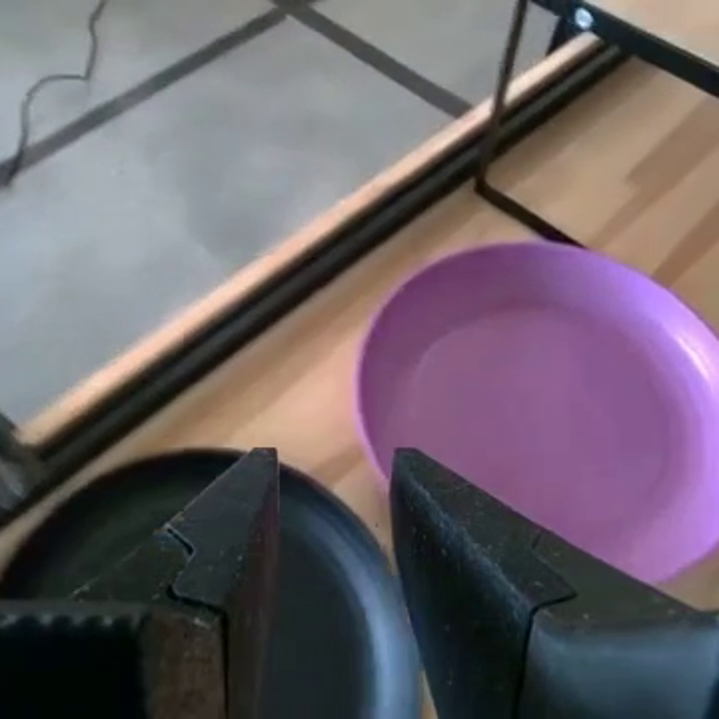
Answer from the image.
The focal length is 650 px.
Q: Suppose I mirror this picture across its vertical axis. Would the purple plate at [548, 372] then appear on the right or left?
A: left
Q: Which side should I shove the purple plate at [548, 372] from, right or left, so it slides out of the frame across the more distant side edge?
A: right
